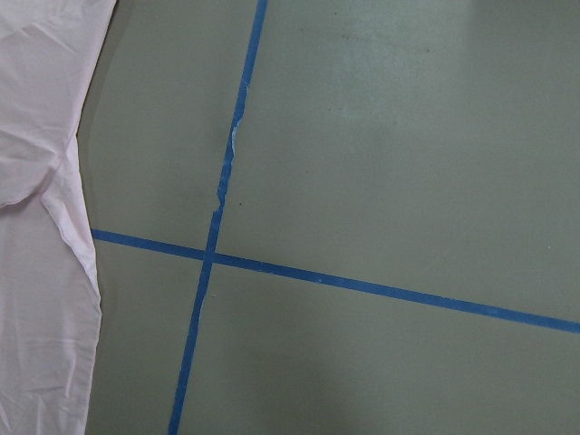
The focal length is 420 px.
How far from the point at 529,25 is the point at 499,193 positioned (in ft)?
0.562

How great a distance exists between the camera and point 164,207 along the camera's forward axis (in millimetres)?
422

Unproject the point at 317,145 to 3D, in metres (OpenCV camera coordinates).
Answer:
(0.027, -0.071, 0.419)

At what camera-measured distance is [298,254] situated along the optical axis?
1.357ft

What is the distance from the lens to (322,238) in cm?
41.3

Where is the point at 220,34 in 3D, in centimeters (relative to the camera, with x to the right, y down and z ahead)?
(-7.2, -18.6, 43.0)

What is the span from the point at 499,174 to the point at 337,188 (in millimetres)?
158

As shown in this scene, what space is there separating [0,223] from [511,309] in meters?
0.516

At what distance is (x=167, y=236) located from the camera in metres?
0.420

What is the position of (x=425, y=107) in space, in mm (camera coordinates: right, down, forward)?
(133, -108, 416)

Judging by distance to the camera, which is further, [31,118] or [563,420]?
[31,118]

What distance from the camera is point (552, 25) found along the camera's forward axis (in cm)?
41.5

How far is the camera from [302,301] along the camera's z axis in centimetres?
41.1

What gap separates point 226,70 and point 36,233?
25.4cm

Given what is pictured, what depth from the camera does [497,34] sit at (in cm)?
41.7

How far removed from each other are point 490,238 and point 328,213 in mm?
159

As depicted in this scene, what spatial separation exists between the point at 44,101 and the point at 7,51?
0.071m

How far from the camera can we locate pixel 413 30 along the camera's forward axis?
1.380 ft

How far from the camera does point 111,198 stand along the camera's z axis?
425mm
